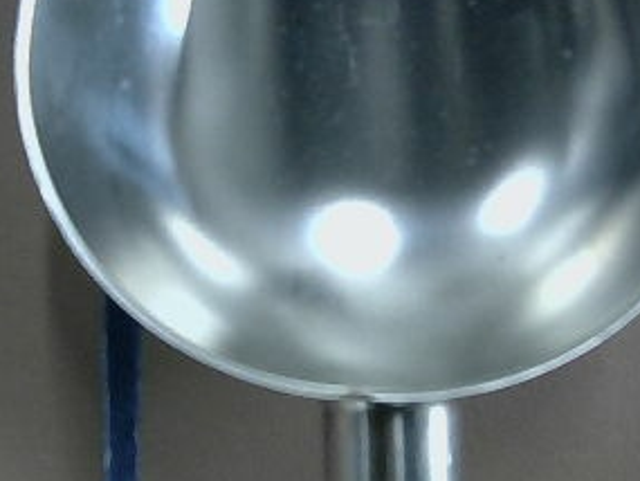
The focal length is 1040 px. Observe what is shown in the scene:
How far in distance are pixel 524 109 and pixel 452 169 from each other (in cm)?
1.4

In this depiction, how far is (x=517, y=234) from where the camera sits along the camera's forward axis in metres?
0.15

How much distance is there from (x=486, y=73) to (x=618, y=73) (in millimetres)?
19

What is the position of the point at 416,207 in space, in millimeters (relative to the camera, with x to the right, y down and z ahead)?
(14, -5, 149)

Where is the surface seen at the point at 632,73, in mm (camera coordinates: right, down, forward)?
(44, -24, 149)

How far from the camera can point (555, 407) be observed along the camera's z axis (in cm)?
18.2

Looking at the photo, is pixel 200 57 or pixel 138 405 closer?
pixel 200 57

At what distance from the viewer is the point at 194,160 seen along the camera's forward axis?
147 mm

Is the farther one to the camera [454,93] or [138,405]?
[138,405]

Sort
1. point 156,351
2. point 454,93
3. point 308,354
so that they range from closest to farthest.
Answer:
point 308,354, point 454,93, point 156,351

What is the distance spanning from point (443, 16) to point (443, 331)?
0.05m

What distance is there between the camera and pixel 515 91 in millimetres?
153

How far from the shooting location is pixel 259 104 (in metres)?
0.15

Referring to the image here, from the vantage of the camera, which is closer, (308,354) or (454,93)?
(308,354)

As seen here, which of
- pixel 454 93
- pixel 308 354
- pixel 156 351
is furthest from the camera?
pixel 156 351

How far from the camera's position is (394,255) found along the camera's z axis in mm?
146

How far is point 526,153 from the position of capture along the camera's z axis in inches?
5.91

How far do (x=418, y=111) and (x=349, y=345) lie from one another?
1.53 inches

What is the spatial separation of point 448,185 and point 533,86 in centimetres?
1.9

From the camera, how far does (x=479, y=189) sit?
149mm

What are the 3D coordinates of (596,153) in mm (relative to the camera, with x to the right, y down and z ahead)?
(39, -12, 147)

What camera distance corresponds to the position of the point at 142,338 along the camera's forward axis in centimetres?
18.3

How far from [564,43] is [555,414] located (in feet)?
0.22
